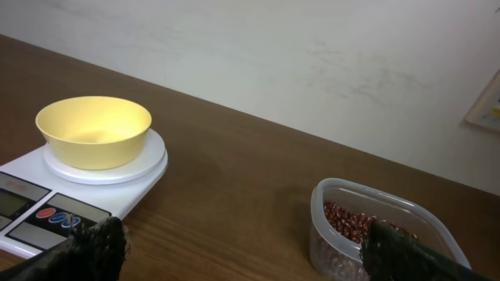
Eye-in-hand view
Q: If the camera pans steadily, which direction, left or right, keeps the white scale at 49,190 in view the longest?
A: Left
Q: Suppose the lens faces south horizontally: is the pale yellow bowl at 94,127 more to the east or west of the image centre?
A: East
